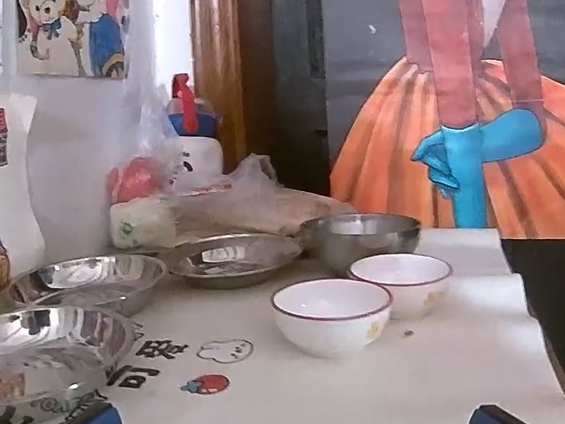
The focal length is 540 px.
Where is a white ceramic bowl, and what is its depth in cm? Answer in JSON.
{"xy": [331, 322], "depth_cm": 36.1}
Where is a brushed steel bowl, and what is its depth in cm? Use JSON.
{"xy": [238, 253], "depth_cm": 63.0}
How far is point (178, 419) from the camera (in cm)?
31.2
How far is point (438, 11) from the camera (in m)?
0.909
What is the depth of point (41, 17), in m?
0.529
